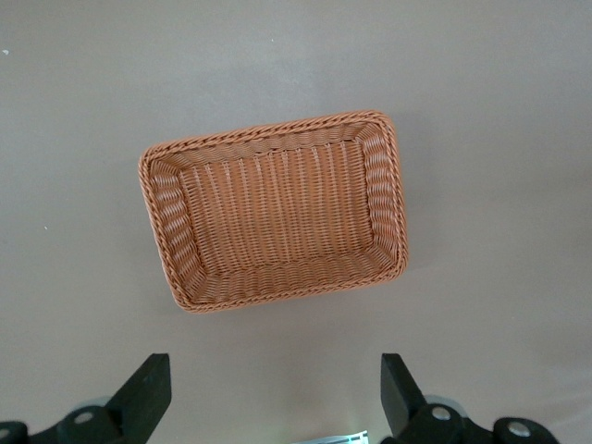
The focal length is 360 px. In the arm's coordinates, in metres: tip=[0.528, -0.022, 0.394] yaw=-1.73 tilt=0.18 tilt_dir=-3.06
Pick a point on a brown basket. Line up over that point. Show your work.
Brown basket: at (268, 213)
Where the gripper would land: (280, 200)
Gap right in the image ≈ -0.018 m
Gap up in the image ≈ -0.020 m
Image right, in the arm's axes = (cos(yaw), sin(yaw)) = (cos(-1.73), sin(-1.73)) = (-0.159, -0.987)
Image up, in the arm's axes = (-sin(yaw), cos(yaw)) = (0.987, -0.159)
Move = gap right × image right + gap up × image up = -0.018 × (-0.159, -0.987) + (-0.020) × (0.987, -0.159) = (-0.017, 0.021) m
Goal = tip + move = (0.528, -0.022) + (-0.017, 0.021) = (0.511, -0.001) m
Length of the move = √((-0.017)² + 0.021²) = 0.027 m
Lined up before the move (within 0.02 m)? 0.027 ≥ 0.02, so no
